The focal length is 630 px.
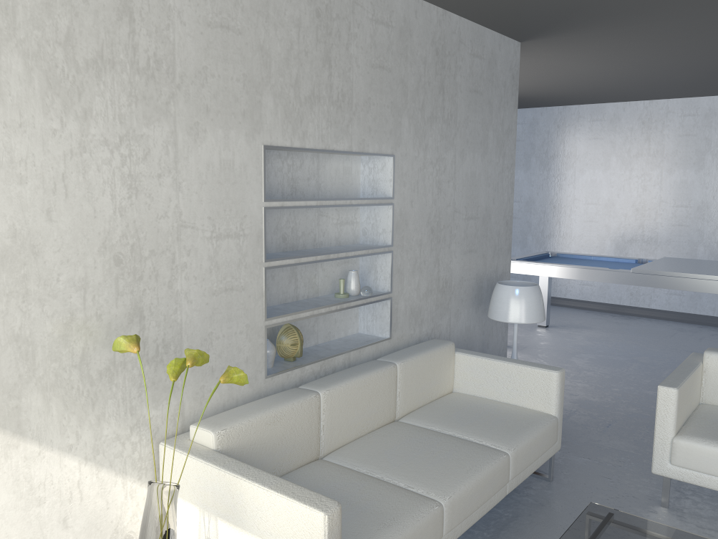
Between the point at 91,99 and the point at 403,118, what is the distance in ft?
5.75

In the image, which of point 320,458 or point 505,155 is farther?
point 505,155

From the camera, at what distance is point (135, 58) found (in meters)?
2.11

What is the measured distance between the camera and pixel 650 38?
166 inches

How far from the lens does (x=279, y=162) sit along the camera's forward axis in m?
2.97

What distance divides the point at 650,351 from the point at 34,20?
5679 mm

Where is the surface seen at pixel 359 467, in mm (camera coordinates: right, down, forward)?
(0, 812, 2605)

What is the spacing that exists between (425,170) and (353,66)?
0.81m

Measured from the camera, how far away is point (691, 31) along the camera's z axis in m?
4.00

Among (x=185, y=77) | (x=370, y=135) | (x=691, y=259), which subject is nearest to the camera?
(x=185, y=77)

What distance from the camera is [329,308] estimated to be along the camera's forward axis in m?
3.02

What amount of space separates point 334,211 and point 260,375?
101cm

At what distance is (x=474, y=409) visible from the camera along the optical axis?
325 cm

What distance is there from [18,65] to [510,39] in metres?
3.28

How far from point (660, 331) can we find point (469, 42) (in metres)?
4.37

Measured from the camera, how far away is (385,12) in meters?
3.15

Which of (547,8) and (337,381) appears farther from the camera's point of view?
(547,8)

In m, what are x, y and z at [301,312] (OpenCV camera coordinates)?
(-0.26, 0.19, 2.86)

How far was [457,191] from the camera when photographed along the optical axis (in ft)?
12.7

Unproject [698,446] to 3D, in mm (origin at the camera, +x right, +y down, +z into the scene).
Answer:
(1551, 807, 2898)

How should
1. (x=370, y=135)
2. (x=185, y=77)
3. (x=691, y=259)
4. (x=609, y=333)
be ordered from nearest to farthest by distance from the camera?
(x=185, y=77), (x=370, y=135), (x=691, y=259), (x=609, y=333)

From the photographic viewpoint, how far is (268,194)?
293cm

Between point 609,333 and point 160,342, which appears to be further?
point 609,333
